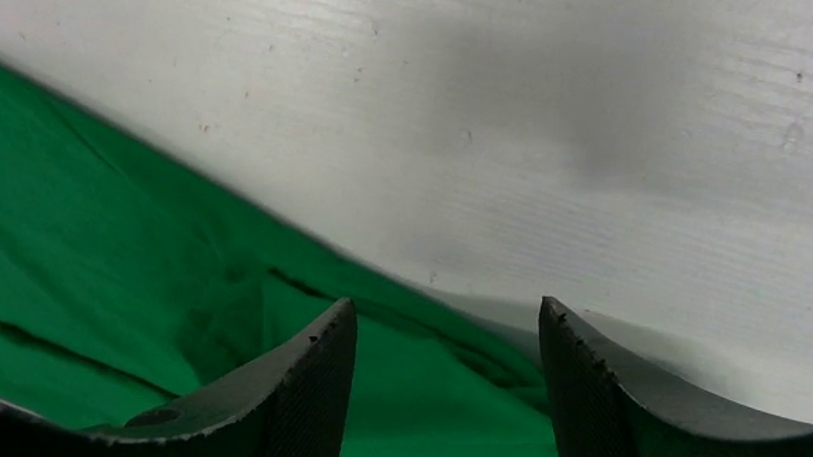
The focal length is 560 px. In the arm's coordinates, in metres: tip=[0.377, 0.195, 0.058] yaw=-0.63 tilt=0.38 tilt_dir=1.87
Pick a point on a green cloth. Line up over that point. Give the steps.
Green cloth: pixel (158, 261)
Where the gripper would land: (493, 198)
Gap right in the image ≈ -0.161 m
Gap up in the image ≈ -0.069 m
Image right, in the arm's axes = (cos(yaw), sin(yaw)) = (cos(-0.63), sin(-0.63)) = (0.808, -0.589)
Image up, in the arm's axes = (-sin(yaw), cos(yaw)) = (0.589, 0.808)
Move = gap right * image right + gap up * image up = -0.161 * (0.808, -0.589) + (-0.069) * (0.589, 0.808) = (-0.171, 0.039) m
Goal = tip + move = (0.377, 0.195) + (-0.171, 0.039) = (0.206, 0.234) m
Length of the move = sqrt((-0.171)^2 + 0.039^2) = 0.175 m
Lined up before moving (within 0.02 m)? 0.175 >= 0.02, so no
